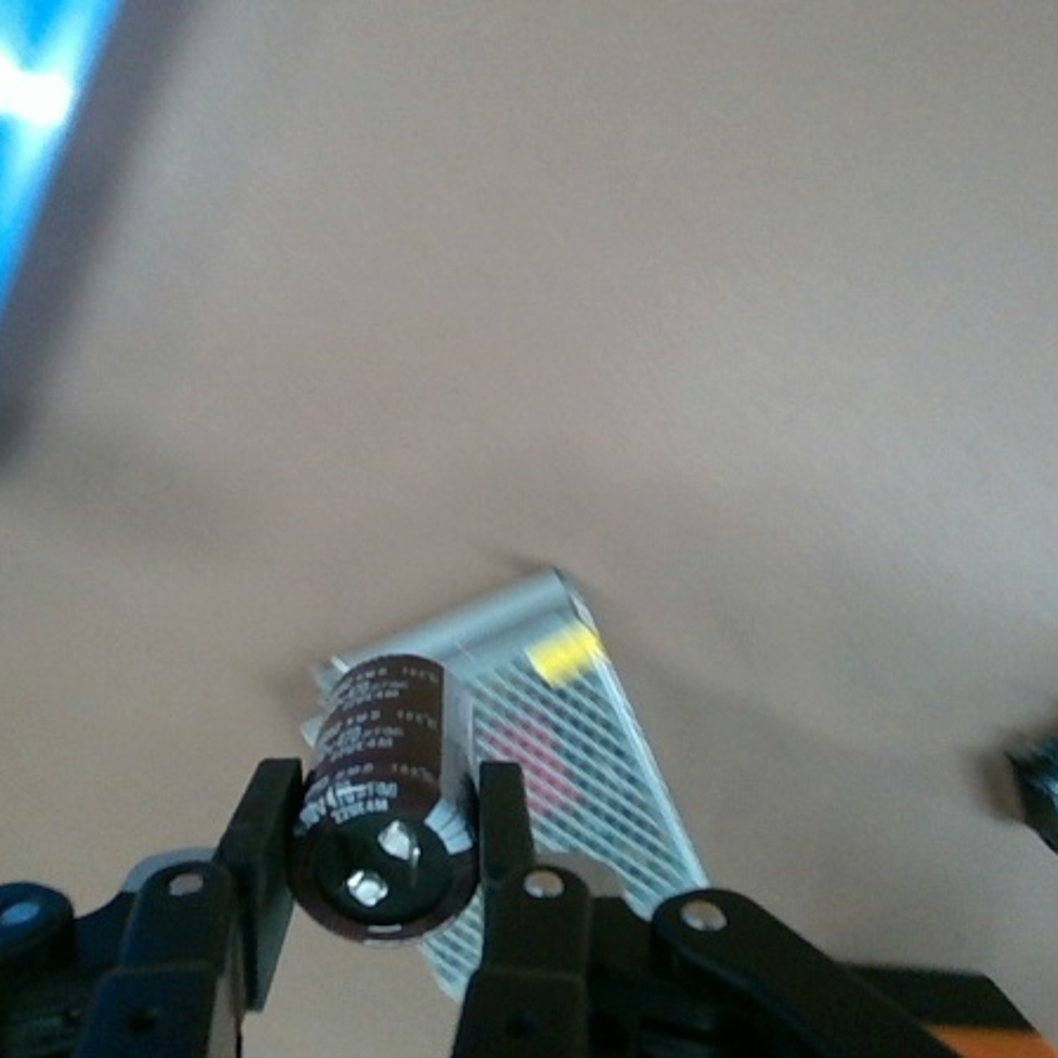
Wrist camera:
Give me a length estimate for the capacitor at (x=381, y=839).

It's about 5.1 centimetres long.

